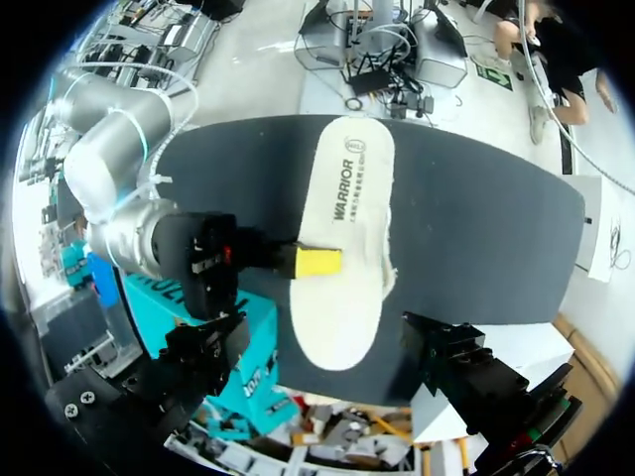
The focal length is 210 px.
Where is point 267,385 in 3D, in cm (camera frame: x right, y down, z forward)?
(-13.7, 34.9, 41.9)

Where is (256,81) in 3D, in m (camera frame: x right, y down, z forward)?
(-0.413, -1.009, 0.971)

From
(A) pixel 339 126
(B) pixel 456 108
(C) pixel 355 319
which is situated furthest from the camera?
(B) pixel 456 108

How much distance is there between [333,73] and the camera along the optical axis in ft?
2.691

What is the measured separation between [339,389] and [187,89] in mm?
2054

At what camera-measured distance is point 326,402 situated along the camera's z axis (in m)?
1.225

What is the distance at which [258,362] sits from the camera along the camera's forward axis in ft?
1.179

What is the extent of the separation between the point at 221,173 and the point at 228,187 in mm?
38

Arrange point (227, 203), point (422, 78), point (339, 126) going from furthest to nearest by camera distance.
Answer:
point (422, 78)
point (227, 203)
point (339, 126)

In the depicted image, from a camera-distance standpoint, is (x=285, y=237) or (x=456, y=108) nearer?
(x=285, y=237)

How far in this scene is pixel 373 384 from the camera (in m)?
0.434

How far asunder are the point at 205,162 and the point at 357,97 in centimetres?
82.1

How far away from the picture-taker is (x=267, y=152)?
35.4cm

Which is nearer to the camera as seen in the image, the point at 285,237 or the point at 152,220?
the point at 152,220

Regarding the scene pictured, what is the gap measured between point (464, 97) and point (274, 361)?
1487 mm

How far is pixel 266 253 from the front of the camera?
0.556 feet

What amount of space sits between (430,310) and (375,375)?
0.215 metres

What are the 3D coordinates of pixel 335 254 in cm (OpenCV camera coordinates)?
(1.1, 0.9, 17.2)

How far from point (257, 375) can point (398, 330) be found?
0.306m

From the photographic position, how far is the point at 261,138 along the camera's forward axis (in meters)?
0.349

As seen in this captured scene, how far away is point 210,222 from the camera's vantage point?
0.153 m

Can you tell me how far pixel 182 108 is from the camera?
111.3cm

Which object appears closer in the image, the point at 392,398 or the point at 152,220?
the point at 152,220
